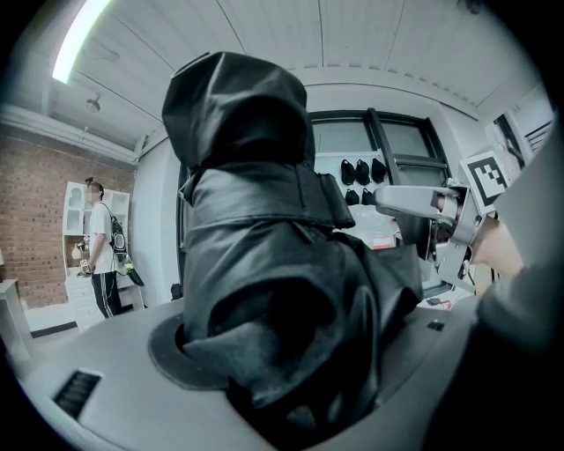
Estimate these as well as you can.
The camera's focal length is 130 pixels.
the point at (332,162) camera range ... 49.4 in
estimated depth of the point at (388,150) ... 40.3 in
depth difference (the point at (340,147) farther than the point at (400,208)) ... 46.4 in
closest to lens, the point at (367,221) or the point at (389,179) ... The point at (367,221)
